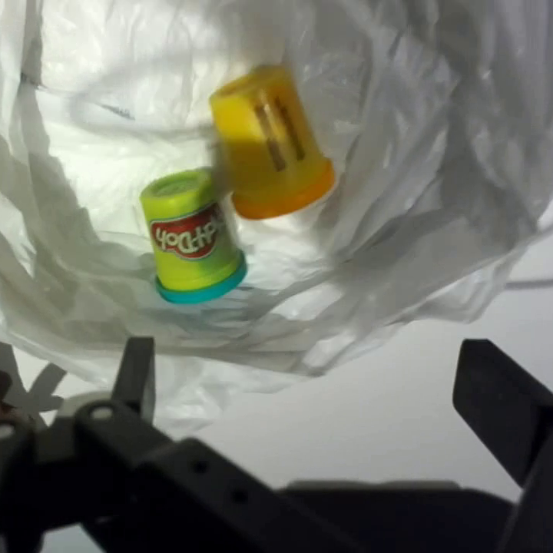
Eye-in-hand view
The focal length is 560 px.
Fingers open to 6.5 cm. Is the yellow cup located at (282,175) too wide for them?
No
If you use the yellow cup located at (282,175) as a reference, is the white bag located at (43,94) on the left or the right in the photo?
left
